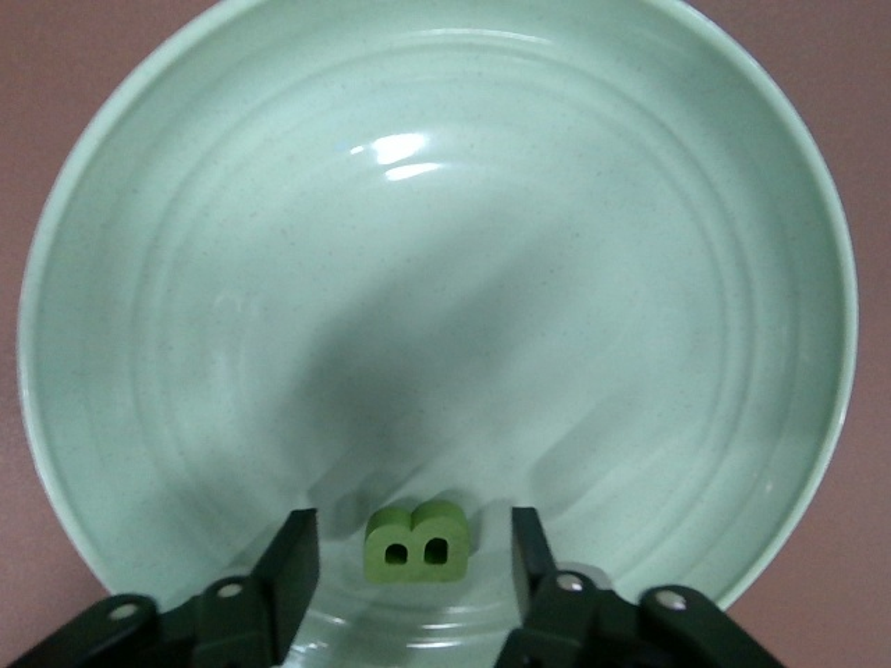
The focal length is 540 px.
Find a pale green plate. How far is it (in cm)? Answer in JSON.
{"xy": [167, 279], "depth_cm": 13.1}
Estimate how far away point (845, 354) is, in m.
0.133
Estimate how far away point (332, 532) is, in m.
0.161
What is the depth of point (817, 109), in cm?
14.2
